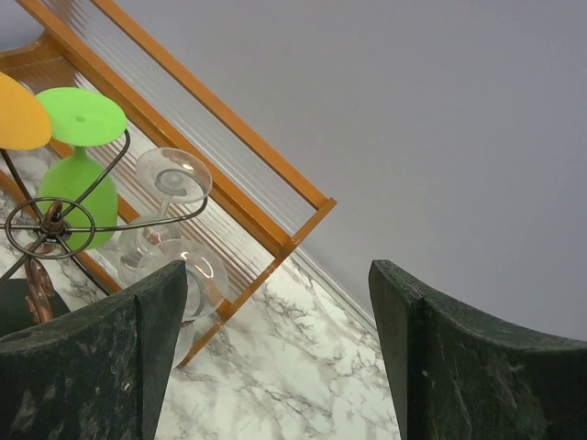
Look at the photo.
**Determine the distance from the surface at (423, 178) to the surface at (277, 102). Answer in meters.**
0.278 m

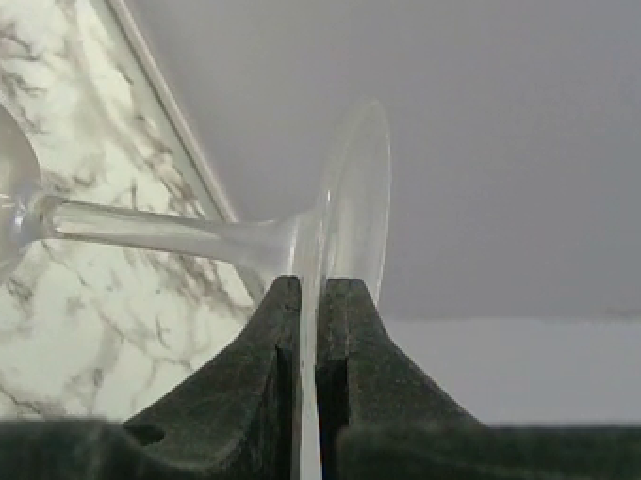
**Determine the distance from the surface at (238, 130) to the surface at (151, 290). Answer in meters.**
0.162 m

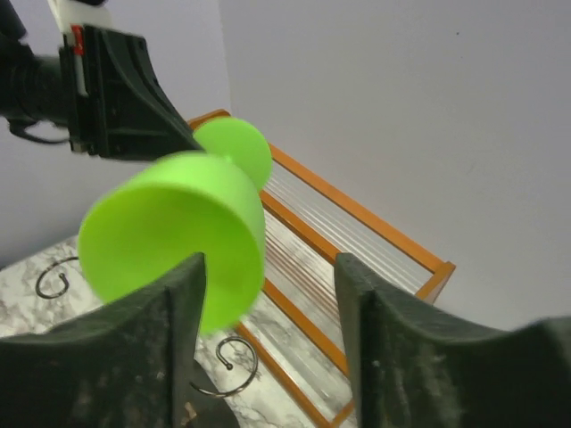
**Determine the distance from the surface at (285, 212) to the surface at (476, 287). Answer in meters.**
0.390 m

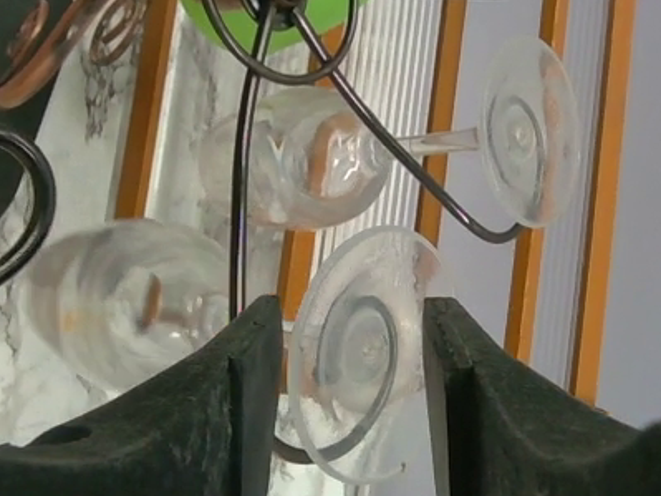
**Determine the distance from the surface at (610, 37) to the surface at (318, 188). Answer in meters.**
0.229 m

